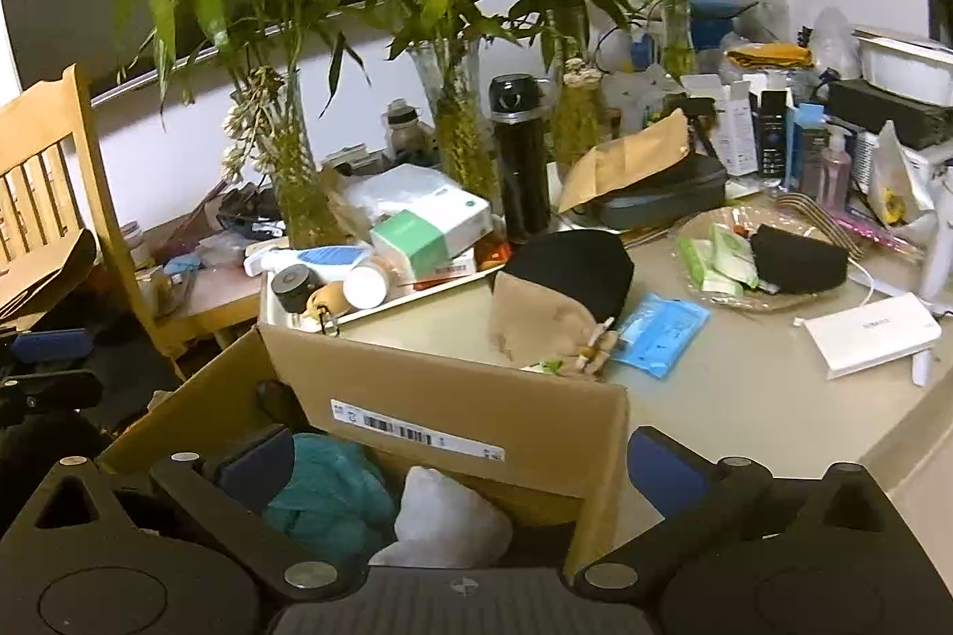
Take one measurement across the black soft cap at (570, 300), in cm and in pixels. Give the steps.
Real size ≈ 13.3 cm
Edges: (492, 287), (624, 309)
Apparent size = sqrt((624 - 492)^2 + (309 - 287)^2) = 134 px
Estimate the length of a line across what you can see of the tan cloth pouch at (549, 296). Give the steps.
Real size ≈ 13.2 cm
Edges: (493, 288), (623, 308)
Apparent size = sqrt((623 - 493)^2 + (308 - 288)^2) = 132 px
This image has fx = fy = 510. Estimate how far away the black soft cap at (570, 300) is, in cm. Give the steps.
Depth = focal length * real size / apparent size = 510 * 13.3 / 134 = 50.6 cm
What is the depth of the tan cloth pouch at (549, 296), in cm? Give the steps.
Depth = focal length * real size / apparent size = 510 * 13.2 / 132 = 51.0 cm
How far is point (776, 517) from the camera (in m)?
0.073
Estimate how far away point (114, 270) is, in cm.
68.9
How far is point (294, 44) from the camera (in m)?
0.603
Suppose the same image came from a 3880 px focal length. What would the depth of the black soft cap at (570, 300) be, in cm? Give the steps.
Depth = focal length * real size / apparent size = 3880 * 13.3 / 134 = 385.1 cm
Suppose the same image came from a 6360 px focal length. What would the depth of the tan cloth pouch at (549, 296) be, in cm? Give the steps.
Depth = focal length * real size / apparent size = 6360 * 13.2 / 132 = 636.0 cm
